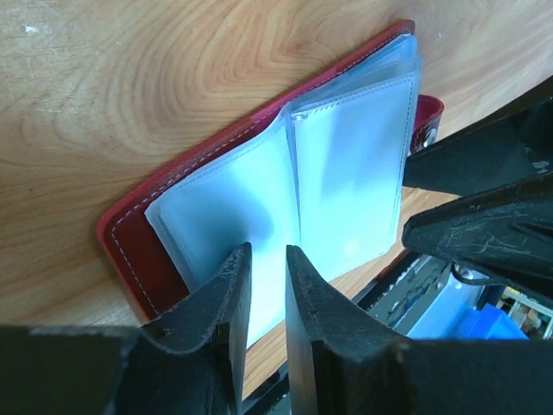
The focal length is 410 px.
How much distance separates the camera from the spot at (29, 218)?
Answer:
9.0 cm
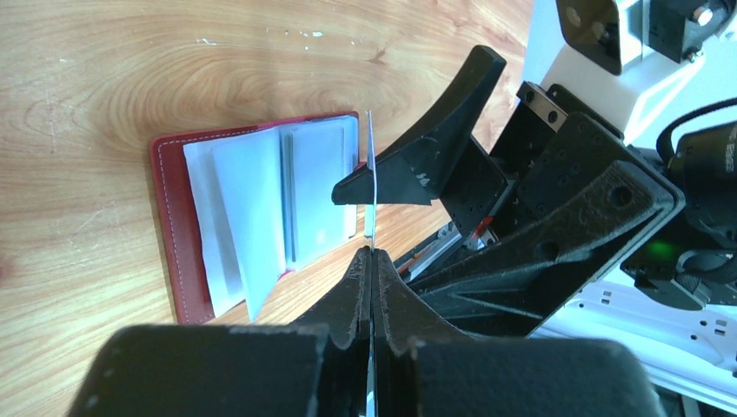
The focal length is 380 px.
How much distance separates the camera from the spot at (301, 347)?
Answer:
3.3 cm
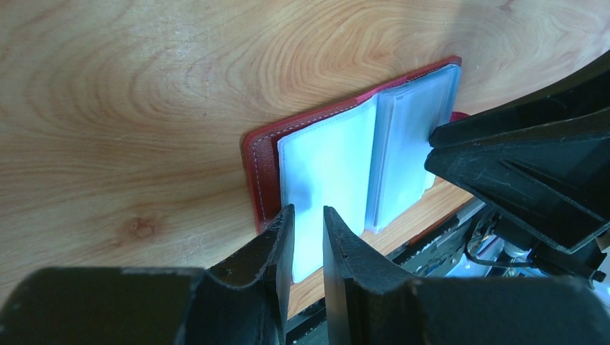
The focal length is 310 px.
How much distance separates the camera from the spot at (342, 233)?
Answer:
10.6 cm
